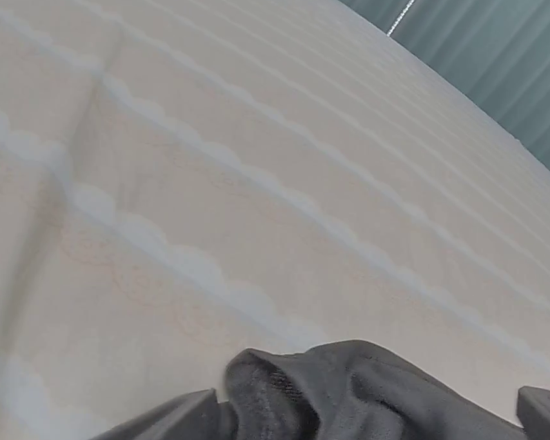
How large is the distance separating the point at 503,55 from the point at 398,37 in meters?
0.424

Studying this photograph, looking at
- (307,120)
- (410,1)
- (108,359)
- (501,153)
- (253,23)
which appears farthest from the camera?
(410,1)

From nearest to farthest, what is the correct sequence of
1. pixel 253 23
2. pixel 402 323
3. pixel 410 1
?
pixel 402 323, pixel 253 23, pixel 410 1

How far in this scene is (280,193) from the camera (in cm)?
20.4

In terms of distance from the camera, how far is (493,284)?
0.237 meters

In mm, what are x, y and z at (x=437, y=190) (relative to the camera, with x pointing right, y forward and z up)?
(162, 311, 32)

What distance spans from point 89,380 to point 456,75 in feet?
4.686

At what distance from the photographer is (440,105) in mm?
606

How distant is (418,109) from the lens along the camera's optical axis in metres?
0.487

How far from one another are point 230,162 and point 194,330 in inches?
4.25

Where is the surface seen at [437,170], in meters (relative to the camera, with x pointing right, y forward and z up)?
(0.180, 0.346, 0.059)

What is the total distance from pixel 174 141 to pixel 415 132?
1.041 ft

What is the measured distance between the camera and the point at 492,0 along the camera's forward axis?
3.063 ft

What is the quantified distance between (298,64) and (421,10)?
1.060m

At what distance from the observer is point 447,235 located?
25.7 centimetres

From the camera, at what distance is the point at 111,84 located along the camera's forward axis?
0.687ft

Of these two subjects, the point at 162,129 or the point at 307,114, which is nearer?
the point at 162,129

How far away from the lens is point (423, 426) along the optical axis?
0.122 meters

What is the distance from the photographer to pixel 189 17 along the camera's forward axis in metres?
0.337

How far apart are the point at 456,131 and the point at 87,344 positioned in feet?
1.939

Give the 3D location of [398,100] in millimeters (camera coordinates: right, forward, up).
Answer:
(180, 469, 184)

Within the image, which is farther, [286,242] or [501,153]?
[501,153]
